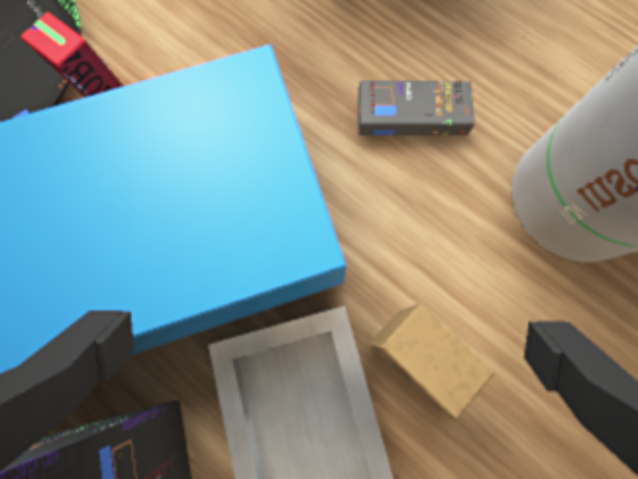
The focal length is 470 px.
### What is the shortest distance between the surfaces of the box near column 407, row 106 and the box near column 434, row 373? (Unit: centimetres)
9

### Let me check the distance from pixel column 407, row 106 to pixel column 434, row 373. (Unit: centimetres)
13

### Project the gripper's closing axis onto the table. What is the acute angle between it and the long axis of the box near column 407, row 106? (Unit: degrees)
1

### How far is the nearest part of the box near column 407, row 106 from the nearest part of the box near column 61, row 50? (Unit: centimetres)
12

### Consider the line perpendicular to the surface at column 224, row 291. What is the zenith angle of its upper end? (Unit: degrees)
1

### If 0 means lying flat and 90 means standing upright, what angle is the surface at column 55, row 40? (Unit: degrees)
0

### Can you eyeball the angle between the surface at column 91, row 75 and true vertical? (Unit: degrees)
0

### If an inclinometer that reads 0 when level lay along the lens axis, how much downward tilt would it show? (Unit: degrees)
79

